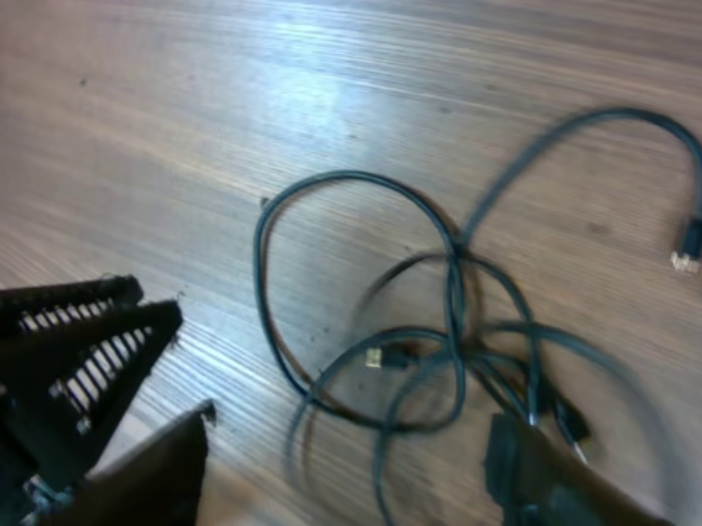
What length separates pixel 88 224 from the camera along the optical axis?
0.443m

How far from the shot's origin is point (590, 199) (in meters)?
0.274

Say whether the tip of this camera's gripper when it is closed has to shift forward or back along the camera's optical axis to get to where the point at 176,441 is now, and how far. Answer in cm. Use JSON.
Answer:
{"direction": "back", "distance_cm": 1.8}

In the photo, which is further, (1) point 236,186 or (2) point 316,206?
(1) point 236,186

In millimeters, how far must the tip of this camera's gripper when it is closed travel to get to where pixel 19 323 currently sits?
213

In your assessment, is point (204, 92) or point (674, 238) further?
point (204, 92)

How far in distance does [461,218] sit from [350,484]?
0.225 metres

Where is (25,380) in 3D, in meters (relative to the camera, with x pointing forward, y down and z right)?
(0.180, 0.045, -0.124)

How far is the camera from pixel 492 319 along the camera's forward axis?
0.308 metres

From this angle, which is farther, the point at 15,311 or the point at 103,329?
the point at 15,311

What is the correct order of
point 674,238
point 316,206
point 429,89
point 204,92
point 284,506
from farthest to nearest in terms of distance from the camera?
point 284,506, point 204,92, point 316,206, point 429,89, point 674,238

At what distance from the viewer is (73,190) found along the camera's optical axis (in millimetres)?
444

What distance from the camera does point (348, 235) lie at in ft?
1.111

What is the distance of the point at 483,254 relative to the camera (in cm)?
30.3

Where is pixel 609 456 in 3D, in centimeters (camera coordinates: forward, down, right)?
(29.2, 12.0, 16.0)

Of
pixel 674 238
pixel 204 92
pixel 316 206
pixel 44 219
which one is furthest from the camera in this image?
pixel 44 219

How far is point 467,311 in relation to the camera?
1.027 feet

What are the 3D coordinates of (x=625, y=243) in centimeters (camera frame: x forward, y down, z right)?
(27.0, -1.1, 15.8)

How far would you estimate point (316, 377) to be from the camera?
0.368 meters

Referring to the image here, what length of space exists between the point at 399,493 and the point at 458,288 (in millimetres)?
165

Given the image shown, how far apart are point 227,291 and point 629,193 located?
29.4 cm

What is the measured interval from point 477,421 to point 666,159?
197 mm

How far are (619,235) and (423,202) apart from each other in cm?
11.7

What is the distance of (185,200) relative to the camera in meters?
0.393

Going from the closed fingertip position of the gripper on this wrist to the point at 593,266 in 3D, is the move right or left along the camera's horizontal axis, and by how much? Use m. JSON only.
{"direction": "right", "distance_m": 0.143}

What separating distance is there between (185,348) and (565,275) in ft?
1.030

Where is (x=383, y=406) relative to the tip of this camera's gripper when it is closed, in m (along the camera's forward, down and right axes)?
(0.254, 0.071, 0.024)
